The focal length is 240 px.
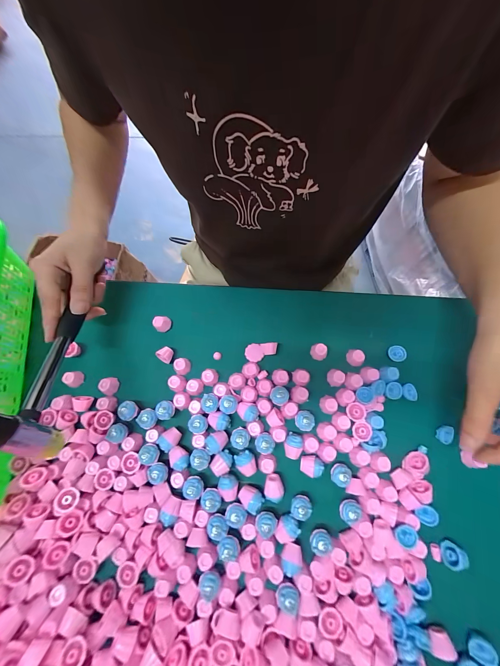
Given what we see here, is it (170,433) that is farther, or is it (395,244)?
(395,244)

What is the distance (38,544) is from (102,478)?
78 millimetres

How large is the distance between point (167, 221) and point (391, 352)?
3.929 feet

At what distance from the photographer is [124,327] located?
1.055ft

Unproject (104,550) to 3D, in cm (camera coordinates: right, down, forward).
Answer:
(-13.4, 20.0, 22.3)

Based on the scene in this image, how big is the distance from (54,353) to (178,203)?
1183mm

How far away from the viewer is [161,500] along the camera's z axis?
0.247 metres

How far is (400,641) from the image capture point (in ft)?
0.694

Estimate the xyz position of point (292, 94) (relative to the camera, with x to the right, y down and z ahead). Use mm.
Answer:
(41, -232, 236)

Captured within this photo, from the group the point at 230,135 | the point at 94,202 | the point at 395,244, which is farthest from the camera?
the point at 395,244

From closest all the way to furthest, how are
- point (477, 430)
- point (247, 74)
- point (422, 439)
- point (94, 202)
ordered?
point (477, 430) → point (247, 74) → point (422, 439) → point (94, 202)

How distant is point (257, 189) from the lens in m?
0.227

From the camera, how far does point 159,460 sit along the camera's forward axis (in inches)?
10.28

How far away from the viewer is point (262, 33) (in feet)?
0.696

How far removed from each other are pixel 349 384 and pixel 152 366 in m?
0.261

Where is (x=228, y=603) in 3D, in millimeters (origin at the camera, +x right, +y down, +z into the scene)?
(-20, 247, 222)

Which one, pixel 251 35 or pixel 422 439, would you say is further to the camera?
pixel 422 439

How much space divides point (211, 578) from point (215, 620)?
0.034 m

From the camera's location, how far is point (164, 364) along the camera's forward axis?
35.9 cm

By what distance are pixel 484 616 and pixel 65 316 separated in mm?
490

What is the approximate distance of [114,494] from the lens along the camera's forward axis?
253mm

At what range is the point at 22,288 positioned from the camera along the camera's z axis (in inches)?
12.03
